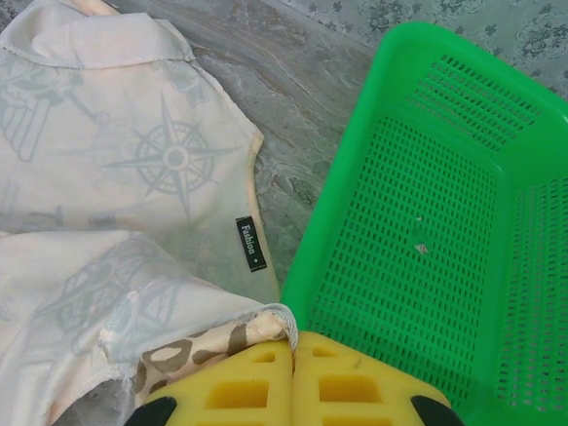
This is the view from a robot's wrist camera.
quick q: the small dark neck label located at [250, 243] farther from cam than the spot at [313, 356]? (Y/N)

Y.

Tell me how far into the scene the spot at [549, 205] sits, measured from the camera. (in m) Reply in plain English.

The spot at [549, 205] sits 0.401 m from the camera.

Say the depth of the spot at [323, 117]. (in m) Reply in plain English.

The distance between the lens and the spot at [323, 117] is 0.425 m.

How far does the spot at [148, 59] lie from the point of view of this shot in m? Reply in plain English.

In this image, the depth of the spot at [148, 59] is roughly 0.382 m.

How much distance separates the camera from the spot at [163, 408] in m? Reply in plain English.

The spot at [163, 408] has a depth from the camera of 0.061 m.

